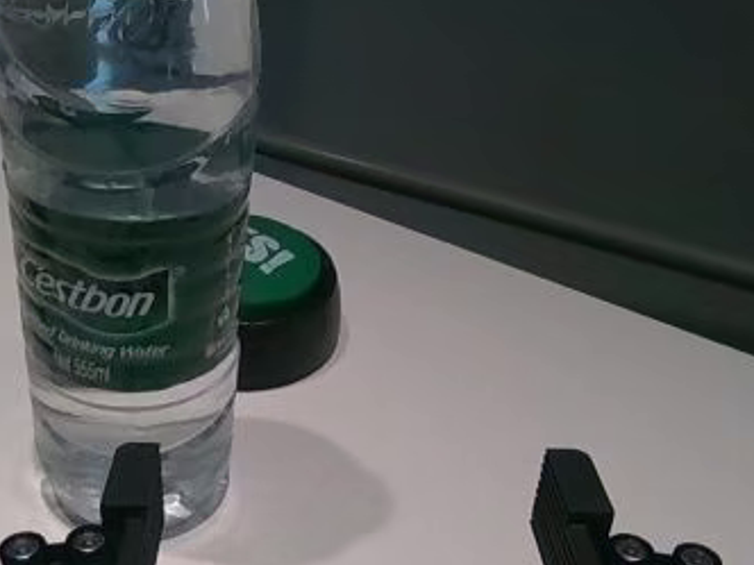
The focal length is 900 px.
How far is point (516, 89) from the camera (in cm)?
61.5
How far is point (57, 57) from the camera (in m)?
0.20
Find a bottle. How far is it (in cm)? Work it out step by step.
Position in the image: (130, 194)
Endpoints: (5, 174), (250, 174)
Span in pixels = 250 - 5 = 245 px
Real span ≈ 6.2 cm
Distance from the camera = focal length × real span / span in pixels = 900 × 6.2 / 245 = 22.8 cm
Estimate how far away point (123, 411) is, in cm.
26.4
